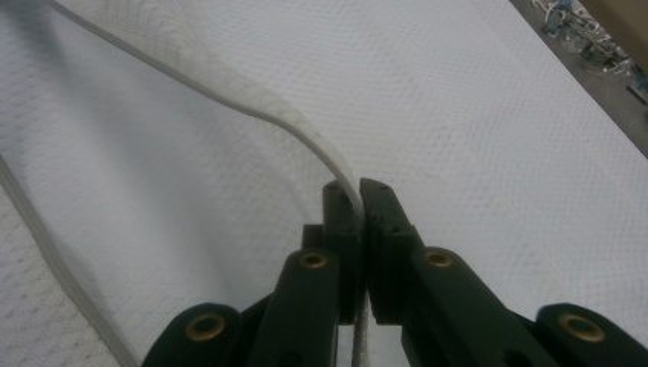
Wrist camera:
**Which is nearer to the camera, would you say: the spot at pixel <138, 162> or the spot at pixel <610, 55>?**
spot at pixel <138, 162>

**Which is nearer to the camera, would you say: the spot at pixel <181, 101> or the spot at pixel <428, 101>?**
spot at pixel <181, 101>

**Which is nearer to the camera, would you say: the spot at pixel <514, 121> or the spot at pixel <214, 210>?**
spot at pixel <214, 210>

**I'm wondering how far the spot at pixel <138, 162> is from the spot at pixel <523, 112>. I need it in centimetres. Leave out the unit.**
28.9

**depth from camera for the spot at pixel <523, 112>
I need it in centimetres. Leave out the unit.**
27.8

